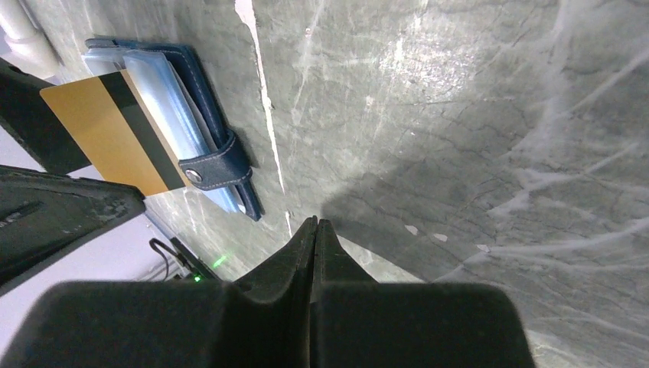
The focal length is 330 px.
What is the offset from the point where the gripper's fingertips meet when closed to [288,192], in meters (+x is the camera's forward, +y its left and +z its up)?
(0.013, 0.015, 0.014)

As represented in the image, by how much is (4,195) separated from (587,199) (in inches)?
7.30

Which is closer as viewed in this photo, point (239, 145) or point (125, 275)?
point (239, 145)

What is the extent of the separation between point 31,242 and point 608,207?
19.3 cm

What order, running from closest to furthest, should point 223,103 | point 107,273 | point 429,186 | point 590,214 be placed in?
point 590,214
point 429,186
point 223,103
point 107,273

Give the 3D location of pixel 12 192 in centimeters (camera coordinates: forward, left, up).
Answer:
(12.5, 12.1, -0.4)

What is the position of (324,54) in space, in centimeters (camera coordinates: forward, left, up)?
(9.5, 0.2, 3.6)

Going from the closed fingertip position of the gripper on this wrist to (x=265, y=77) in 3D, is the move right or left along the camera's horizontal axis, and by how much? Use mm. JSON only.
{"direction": "left", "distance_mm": 18}

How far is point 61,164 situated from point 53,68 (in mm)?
254

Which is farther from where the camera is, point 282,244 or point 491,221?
point 282,244

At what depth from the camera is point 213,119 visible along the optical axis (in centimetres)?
16.0

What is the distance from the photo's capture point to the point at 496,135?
73 millimetres

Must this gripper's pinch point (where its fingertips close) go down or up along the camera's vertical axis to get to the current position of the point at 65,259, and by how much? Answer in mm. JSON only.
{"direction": "down", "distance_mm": 134}

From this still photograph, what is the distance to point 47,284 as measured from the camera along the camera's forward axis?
2.104 ft

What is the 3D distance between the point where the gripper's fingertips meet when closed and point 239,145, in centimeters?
5.7

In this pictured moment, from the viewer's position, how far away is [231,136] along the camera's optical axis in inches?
6.48

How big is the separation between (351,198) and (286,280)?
56mm

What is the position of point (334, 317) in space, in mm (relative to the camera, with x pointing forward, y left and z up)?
(31, 0, -13)

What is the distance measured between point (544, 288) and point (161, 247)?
608 mm

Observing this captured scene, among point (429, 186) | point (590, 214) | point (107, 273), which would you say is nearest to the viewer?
point (590, 214)

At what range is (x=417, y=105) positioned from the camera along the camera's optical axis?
83mm

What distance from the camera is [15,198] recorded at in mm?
126

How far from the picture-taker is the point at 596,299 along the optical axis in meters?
0.079

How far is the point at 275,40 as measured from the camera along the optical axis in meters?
0.106

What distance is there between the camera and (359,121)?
100 millimetres

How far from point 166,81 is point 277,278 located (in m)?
0.119
